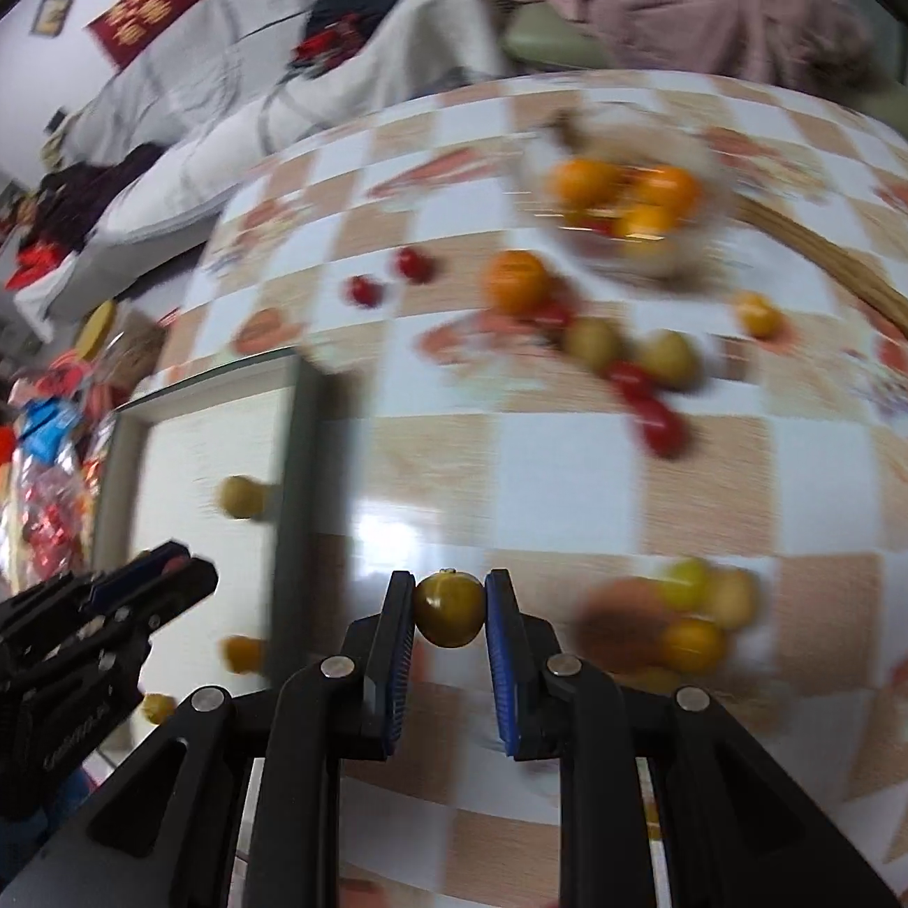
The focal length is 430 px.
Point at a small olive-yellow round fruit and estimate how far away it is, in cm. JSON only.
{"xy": [448, 597], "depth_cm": 10.5}
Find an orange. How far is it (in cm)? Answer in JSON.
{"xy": [517, 281], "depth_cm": 18.7}
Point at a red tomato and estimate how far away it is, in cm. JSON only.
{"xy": [661, 427], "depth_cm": 15.7}
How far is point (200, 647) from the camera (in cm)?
22.3
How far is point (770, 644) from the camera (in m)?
0.133
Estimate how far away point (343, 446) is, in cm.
22.8
